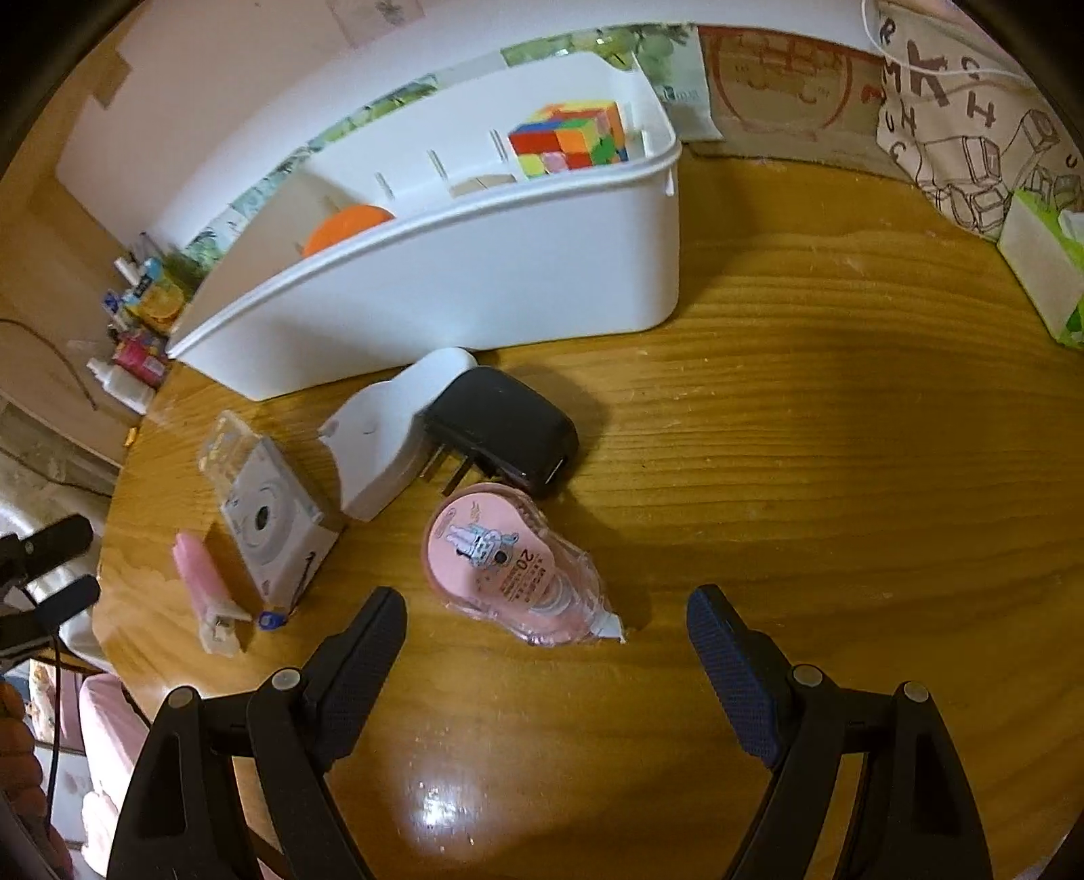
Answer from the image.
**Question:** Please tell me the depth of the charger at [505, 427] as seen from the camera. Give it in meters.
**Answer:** 0.149 meters

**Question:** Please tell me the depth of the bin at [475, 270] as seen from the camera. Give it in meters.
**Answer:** 0.140 meters

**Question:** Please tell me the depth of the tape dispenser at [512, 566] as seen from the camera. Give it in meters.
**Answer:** 0.135 meters

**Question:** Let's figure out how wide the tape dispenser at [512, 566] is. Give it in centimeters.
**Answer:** 3.8 centimeters

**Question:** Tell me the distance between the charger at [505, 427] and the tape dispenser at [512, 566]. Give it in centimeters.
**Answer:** 4.9 centimeters

